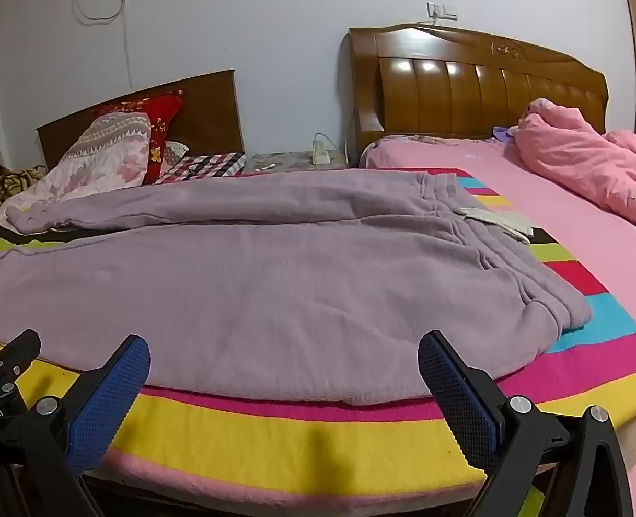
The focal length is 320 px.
| the spot at column 186, row 218 depth from viewpoint (centimeters) | 39.9 |
| the spot at column 28, row 205 z-depth (centimeters) | 103.6 |
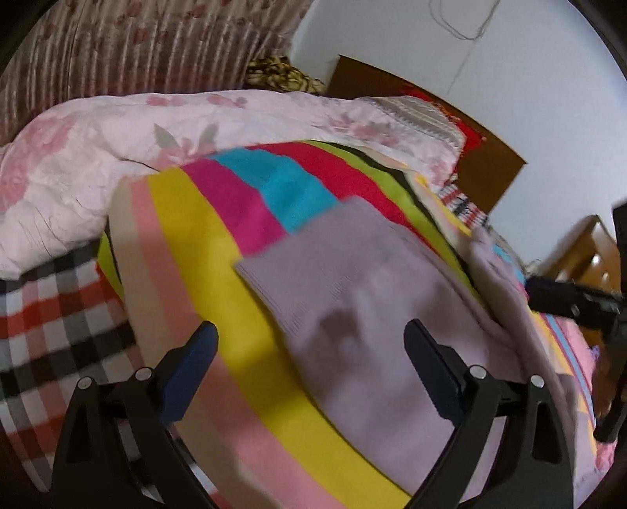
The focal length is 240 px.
| the spot at column 478, row 187 depth from viewpoint (centimeters) | 119.7 |
| the spot at column 352, row 93 z-depth (centimeters) | 145.3 |
